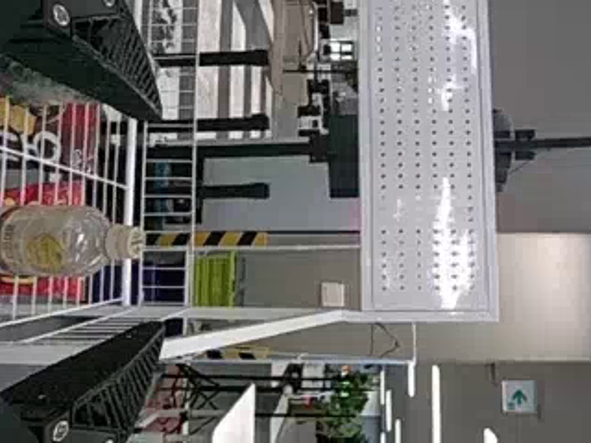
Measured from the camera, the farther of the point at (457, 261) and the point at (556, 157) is the point at (556, 157).
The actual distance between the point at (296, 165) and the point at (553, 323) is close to one hundred sixty-five centimetres.
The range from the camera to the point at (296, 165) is two hundred thirty-six centimetres.
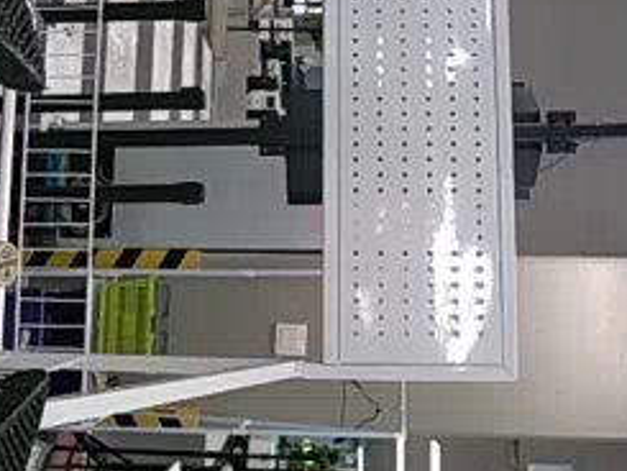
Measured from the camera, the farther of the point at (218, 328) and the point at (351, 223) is the point at (218, 328).
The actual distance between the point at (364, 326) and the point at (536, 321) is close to one hundred eighty-five centimetres.
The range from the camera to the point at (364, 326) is fifty-seven centimetres.
